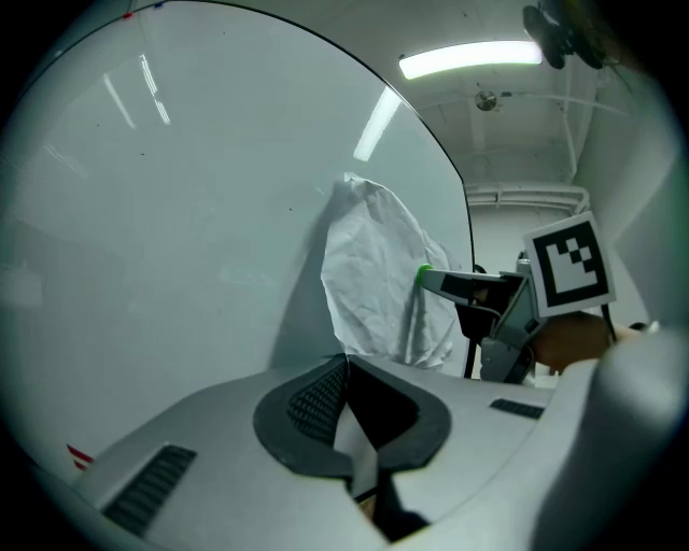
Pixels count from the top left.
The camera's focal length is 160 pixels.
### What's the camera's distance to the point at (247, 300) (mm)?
around 95 mm

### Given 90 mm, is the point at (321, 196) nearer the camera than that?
no

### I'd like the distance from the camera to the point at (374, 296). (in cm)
around 15.7 cm

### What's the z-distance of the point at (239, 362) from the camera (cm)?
around 8.7 cm

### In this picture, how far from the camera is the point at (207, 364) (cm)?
around 7.5 cm

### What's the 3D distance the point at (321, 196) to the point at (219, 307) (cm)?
around 11.6 cm

